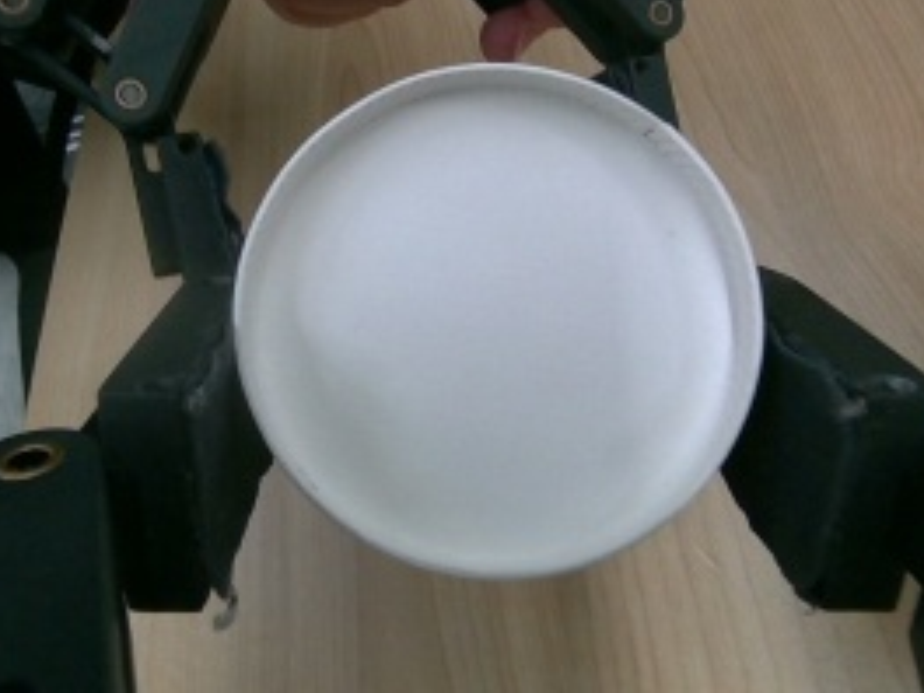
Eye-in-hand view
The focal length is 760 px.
<question>Jaw opening for the white paper cup at x=498, y=316 in mm? Answer in JSON.</question>
<answer>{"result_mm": 54}</answer>
